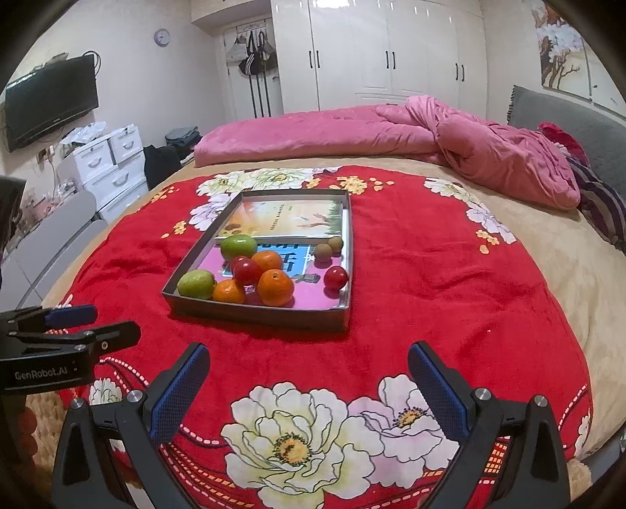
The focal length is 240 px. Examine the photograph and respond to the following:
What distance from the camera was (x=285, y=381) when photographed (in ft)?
0.684

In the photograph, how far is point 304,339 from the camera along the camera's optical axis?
0.798 feet

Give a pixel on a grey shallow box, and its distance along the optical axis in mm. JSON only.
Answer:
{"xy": [257, 313], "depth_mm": 241}

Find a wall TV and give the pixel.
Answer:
[50,101]

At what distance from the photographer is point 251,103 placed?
8.900ft

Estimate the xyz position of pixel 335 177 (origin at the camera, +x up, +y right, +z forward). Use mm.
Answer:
(235, 63, 553)

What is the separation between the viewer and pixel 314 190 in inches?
18.21

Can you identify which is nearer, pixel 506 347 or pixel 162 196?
pixel 506 347

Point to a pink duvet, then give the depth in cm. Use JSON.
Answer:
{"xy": [391, 132], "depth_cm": 69.2}

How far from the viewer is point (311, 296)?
0.928 feet

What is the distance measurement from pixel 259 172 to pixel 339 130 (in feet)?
1.169

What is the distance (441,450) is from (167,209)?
0.668 meters

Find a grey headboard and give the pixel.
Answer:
(567, 128)

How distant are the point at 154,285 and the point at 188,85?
2922mm

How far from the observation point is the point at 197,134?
6.102 feet

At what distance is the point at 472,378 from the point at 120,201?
5.609 ft

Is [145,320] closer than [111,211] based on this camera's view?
Yes

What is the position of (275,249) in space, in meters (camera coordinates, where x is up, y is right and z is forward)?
(0.037, -0.053, 0.358)

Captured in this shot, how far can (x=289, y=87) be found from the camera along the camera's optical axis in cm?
207.9

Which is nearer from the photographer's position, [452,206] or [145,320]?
[145,320]

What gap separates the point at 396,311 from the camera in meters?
0.252
